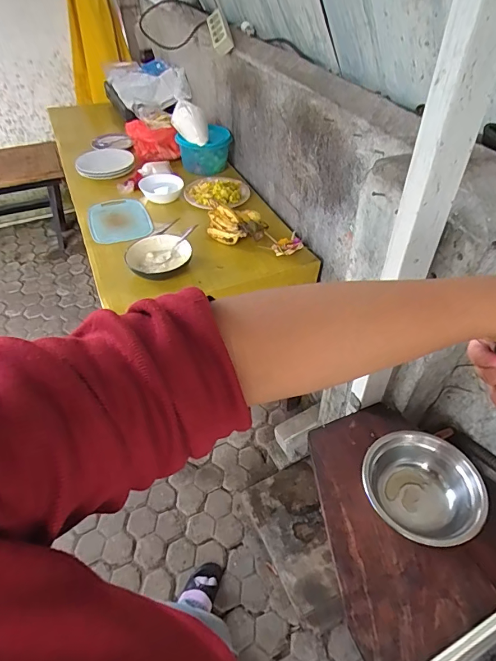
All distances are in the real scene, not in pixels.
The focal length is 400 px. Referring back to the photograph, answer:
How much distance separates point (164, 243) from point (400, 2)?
2.386 ft

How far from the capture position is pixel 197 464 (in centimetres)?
153.0

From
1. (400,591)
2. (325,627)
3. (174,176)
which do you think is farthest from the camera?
(174,176)

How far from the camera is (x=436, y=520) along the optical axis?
2.241 ft

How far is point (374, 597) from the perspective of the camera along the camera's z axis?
61.8cm

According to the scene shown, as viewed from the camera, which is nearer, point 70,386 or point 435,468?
point 70,386

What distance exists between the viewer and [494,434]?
2.522 ft

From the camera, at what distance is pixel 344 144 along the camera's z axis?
0.922m

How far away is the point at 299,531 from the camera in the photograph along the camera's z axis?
4.293 feet

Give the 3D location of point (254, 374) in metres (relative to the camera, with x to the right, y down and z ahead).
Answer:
(0.005, 0.032, 0.290)

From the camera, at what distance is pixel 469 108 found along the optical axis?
44.7 cm

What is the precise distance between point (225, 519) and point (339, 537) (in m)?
0.782

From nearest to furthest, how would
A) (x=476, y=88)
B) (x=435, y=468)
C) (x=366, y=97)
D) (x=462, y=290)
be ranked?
(x=462, y=290)
(x=476, y=88)
(x=435, y=468)
(x=366, y=97)

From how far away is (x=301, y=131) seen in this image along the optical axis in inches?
42.01

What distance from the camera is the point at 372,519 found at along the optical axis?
682mm

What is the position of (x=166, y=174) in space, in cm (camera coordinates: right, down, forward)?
(-27.7, -53.0, 137.2)

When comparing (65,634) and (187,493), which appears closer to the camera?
(65,634)

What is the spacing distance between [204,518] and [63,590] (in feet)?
4.259

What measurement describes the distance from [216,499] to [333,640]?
0.532 m

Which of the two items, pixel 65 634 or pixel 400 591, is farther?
pixel 400 591

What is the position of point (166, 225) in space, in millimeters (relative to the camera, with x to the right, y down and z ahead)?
(-258, -331, 1279)

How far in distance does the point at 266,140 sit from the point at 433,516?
1113 millimetres

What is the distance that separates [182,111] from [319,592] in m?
1.564
